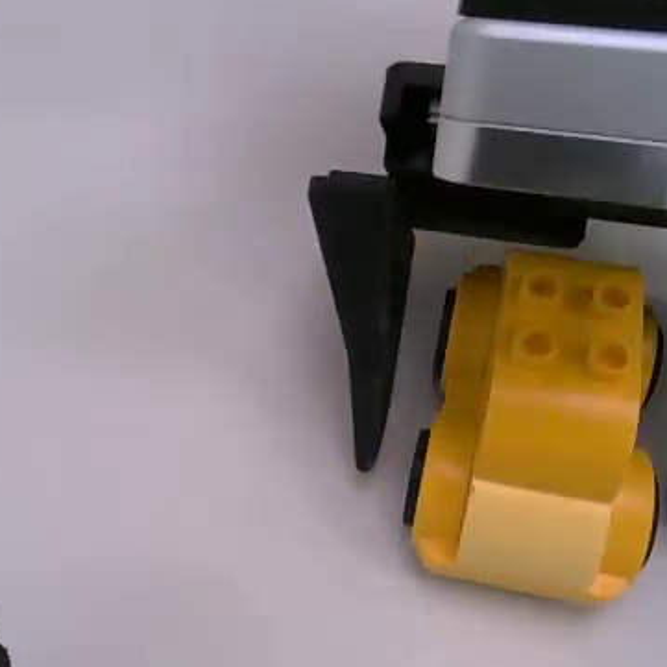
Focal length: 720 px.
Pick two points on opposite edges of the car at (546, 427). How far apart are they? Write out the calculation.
True span ≈ 8.4 cm
Endpoints: (517, 591), (577, 259)
Span in pixels = sqrt((577 - 517)^2 + (591 - 259)^2) = 337 px
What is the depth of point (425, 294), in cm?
24.1
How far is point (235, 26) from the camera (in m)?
0.316
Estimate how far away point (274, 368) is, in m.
0.228
